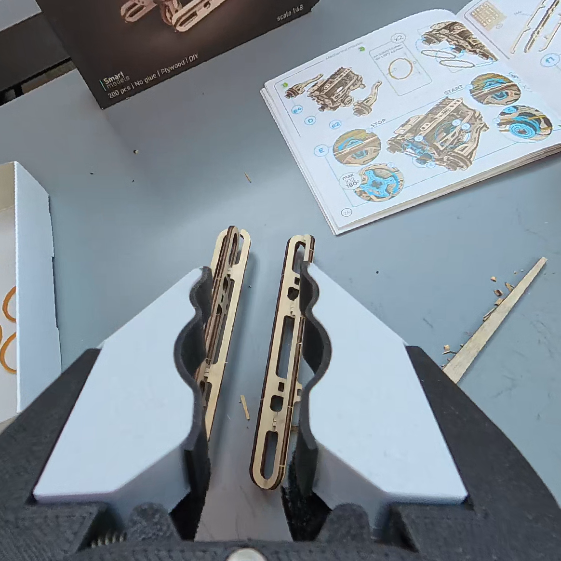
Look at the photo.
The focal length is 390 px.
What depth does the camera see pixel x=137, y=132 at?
29.2 cm
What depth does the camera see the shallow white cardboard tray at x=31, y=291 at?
20.7 cm
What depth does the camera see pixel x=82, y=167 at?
28.1 cm
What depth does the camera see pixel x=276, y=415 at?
17.5 cm
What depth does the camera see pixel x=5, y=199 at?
26.3 cm
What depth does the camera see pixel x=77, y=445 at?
6.7 cm
